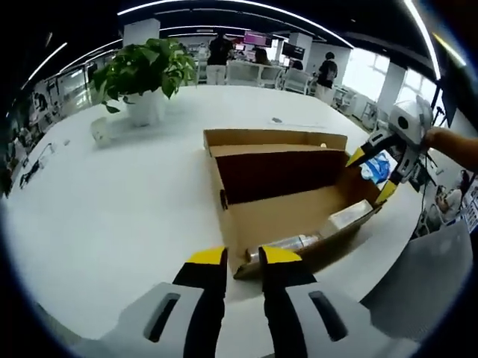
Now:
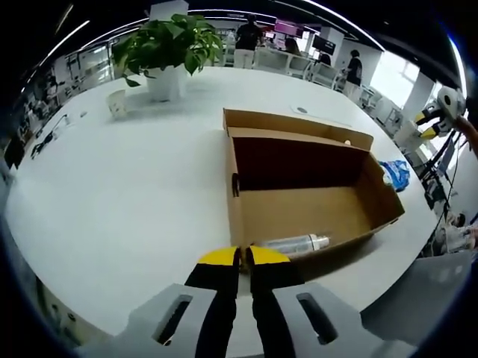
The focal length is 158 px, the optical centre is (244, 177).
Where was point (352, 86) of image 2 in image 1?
[323, 88]
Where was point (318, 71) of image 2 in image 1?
[290, 78]
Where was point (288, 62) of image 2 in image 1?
[260, 73]
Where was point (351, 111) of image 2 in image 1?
[325, 114]
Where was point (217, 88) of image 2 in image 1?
[194, 108]
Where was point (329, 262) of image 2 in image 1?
[322, 257]
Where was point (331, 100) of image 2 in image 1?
[305, 105]
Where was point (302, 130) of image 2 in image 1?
[278, 140]
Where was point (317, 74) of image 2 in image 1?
[289, 80]
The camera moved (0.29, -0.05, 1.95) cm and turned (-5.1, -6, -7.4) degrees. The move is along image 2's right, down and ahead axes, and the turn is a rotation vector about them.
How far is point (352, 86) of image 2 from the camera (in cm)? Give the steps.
Same point in image 1: (323, 88)
Lens distortion: too large to triangulate
Depth ≈ 240.4 cm
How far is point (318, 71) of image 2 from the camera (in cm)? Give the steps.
Same point in image 1: (290, 78)
Lens distortion: too large to triangulate
Depth ≈ 247.3 cm
